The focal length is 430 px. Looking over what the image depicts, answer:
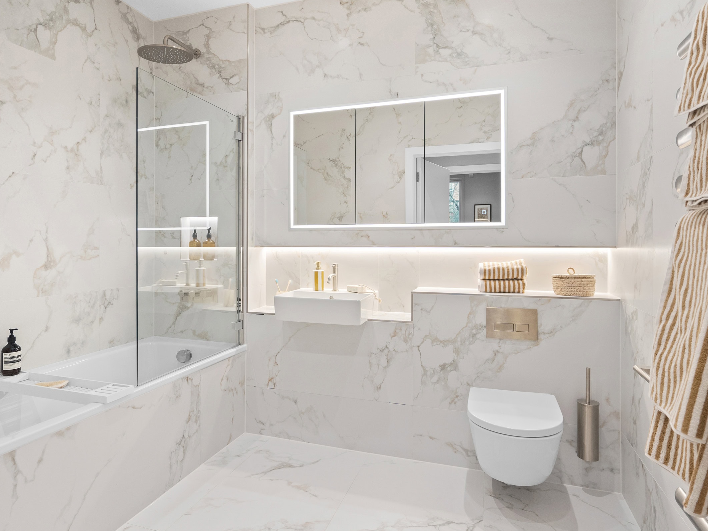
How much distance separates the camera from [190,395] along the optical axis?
2195 mm

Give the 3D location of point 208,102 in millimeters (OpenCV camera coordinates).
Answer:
(-865, -968, 2500)

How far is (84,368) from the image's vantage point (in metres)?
2.26

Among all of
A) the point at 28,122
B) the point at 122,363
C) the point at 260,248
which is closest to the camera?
the point at 28,122

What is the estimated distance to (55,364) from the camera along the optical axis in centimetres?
216

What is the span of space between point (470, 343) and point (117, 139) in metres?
2.39

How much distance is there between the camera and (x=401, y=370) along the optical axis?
245 centimetres

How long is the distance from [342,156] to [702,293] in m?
2.10

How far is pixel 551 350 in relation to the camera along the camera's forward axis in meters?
2.25

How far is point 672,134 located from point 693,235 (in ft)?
2.79

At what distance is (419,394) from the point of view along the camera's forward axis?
2.42 metres

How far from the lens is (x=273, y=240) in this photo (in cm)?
277

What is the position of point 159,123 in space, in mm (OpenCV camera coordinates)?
(-915, -666, 1967)

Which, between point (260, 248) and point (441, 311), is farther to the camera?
point (260, 248)

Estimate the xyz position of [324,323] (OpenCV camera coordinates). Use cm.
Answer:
(-17, 34, 249)

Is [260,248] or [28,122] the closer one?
[28,122]

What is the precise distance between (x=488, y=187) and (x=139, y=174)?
5.87ft

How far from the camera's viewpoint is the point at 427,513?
1961 mm

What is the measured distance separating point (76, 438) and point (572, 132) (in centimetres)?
264

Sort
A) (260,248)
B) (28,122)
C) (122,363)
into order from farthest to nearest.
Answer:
(260,248), (122,363), (28,122)

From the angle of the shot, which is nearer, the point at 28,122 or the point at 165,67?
the point at 28,122

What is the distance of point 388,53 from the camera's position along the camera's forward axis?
2540mm

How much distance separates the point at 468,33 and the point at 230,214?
169 centimetres
